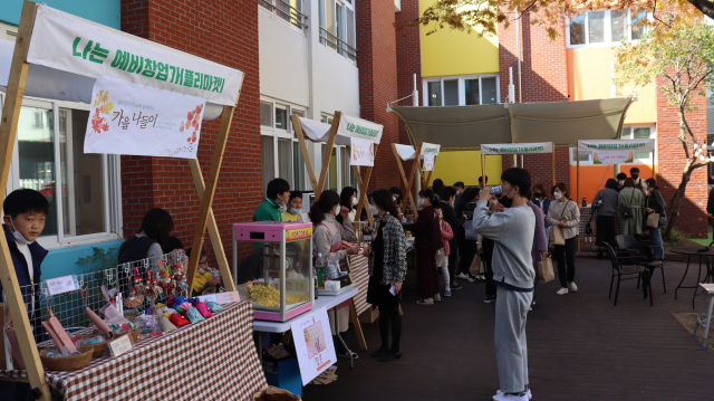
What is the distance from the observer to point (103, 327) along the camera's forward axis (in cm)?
316

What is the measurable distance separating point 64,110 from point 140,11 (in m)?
1.45

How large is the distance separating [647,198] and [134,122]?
40.6ft

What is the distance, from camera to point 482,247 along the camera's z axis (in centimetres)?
945

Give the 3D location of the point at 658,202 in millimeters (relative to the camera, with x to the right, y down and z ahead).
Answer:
(6653, 49, 12406)

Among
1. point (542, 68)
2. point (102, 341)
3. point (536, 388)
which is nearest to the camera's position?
point (102, 341)

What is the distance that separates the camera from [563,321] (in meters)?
7.73

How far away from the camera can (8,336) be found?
9.52 ft

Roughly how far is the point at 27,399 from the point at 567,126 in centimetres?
1556

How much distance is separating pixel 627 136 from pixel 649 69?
10.9 ft

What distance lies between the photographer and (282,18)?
11.0 metres

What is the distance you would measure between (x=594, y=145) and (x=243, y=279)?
36.8ft

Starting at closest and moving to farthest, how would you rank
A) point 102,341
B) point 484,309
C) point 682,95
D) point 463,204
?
point 102,341 < point 484,309 < point 463,204 < point 682,95

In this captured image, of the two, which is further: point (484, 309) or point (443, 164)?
point (443, 164)

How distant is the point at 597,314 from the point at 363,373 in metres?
4.12

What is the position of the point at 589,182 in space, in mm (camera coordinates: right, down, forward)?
(7750, -595, 18750)

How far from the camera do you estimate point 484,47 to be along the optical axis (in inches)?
760

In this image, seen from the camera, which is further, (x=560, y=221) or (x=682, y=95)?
(x=682, y=95)

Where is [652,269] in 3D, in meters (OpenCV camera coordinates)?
(4.70, 1.10, 8.96)

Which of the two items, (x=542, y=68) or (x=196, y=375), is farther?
(x=542, y=68)

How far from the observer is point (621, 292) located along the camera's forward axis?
9.60 meters

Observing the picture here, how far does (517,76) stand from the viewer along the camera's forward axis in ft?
62.2

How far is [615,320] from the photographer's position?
775 centimetres
